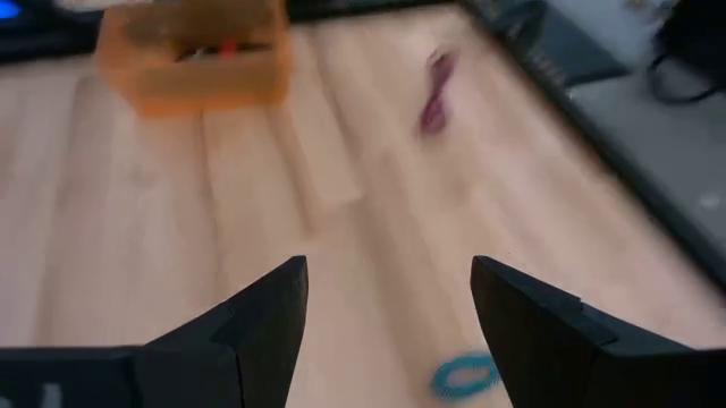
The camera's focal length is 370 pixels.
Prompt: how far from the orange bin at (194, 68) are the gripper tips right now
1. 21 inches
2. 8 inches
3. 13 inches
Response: 3

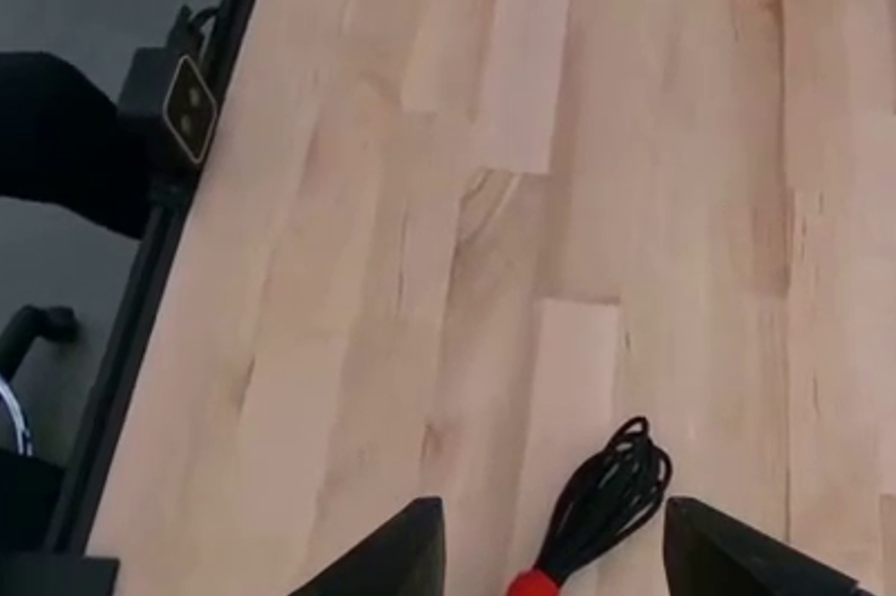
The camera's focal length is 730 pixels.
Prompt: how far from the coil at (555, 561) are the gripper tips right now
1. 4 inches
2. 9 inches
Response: 2

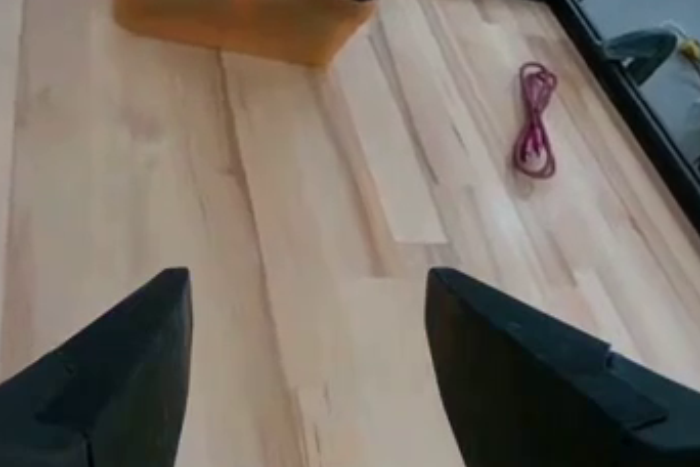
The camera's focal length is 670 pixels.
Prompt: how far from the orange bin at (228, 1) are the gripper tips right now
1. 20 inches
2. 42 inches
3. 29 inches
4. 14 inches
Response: 4

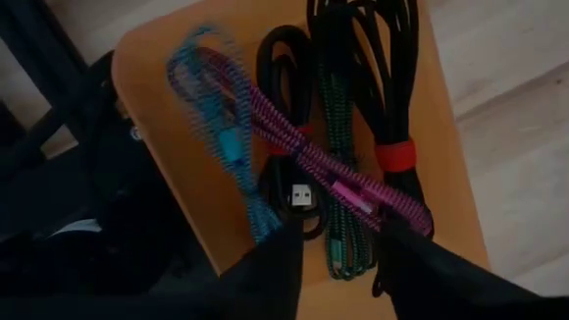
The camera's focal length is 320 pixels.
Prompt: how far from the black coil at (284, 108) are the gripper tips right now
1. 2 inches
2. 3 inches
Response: 2

